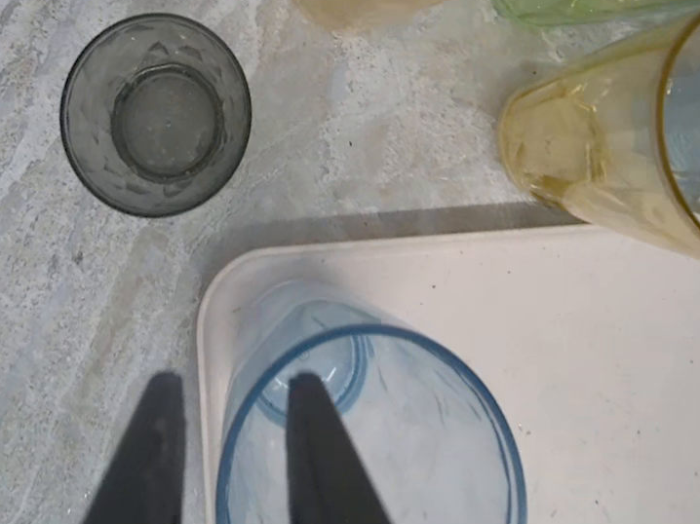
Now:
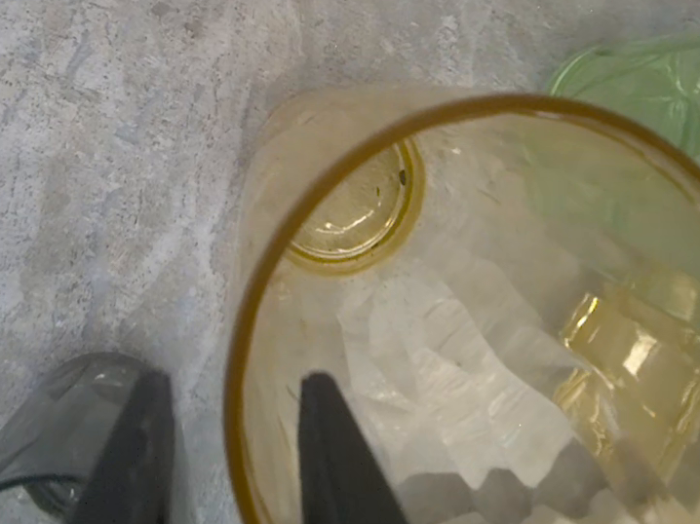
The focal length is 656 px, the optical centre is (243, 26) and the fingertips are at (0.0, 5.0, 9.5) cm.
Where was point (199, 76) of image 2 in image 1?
out of view
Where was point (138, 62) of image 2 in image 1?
out of view
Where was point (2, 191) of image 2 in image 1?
out of view
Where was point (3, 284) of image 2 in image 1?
[115, 11]
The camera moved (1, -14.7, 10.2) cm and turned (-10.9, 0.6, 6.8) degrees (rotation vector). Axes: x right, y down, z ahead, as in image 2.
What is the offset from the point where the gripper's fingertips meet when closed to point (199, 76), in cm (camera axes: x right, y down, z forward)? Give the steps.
Same point in image 1: out of view, so can't triangulate
Depth by eye ≈ 23.2 cm
Right of the camera = (x - centre x) × depth / focal length = (199 - 243) × 23.2 / 656 = -1.6 cm
Down from the camera = (y - centre y) × depth / focal length = (76 - 26) × 23.2 / 656 = 1.8 cm
From the fingertips = (right, down, depth) - fingertips = (-1.6, 1.8, 23.2) - (0.0, 5.0, 9.5) = (-1.6, -3.2, 13.7) cm
Would the fingertips close on that exact spot? no
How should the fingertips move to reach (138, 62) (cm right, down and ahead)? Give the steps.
Same point in image 1: out of view, so can't triangulate
Depth by eye ≈ 23.1 cm
Right of the camera = (x - centre x) × depth / focal length = (138 - 243) × 23.1 / 656 = -3.7 cm
Down from the camera = (y - centre y) × depth / focal length = (62 - 26) × 23.1 / 656 = 1.3 cm
From the fingertips = (right, down, depth) - fingertips = (-3.7, 1.3, 23.1) - (0.0, 5.0, 9.5) = (-3.7, -3.7, 13.6) cm
Would the fingertips close on that exact spot? no
